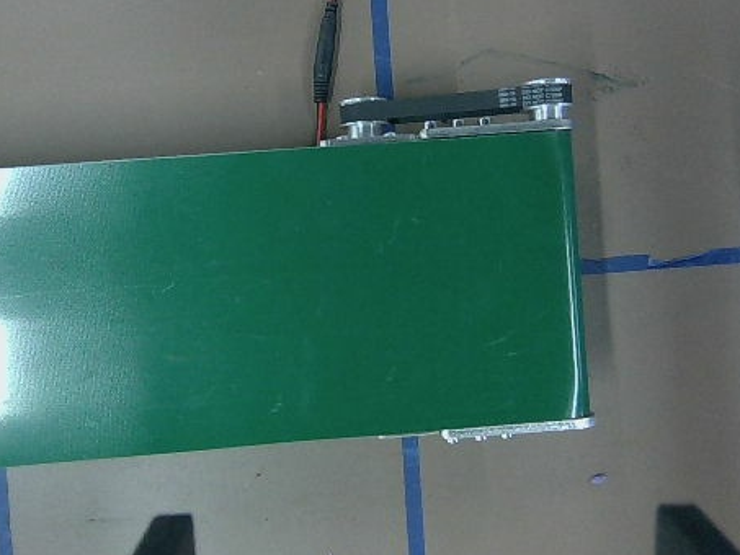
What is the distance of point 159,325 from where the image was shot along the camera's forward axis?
0.387 m

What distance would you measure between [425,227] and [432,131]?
5.0 cm

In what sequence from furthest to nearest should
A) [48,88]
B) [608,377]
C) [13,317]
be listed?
[608,377] → [48,88] → [13,317]

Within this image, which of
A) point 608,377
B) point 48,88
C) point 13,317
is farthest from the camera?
point 608,377

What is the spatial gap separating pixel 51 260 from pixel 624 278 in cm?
32.9

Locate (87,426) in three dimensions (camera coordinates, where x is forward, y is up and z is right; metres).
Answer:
(0.387, -0.076, -0.143)

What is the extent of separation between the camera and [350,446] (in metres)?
0.463

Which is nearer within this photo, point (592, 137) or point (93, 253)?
point (93, 253)

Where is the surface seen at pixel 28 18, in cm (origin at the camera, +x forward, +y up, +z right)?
(43.5, 15.2, -20.0)

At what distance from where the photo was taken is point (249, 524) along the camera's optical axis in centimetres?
46.2

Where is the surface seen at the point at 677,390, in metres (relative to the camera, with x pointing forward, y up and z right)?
(0.473, -0.070, 0.191)

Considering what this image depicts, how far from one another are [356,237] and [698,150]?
230mm

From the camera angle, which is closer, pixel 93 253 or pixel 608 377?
pixel 93 253

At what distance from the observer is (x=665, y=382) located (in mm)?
472

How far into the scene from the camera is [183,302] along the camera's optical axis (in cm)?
38.7

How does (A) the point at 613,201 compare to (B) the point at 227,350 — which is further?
(A) the point at 613,201

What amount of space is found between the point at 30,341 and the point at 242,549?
180 mm

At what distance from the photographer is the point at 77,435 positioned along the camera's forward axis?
0.387 m

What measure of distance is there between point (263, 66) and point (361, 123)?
82 millimetres

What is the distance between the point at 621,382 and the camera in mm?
470

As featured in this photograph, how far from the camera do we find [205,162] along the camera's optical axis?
382mm

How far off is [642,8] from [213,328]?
1.052ft

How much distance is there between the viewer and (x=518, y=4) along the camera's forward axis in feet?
1.482
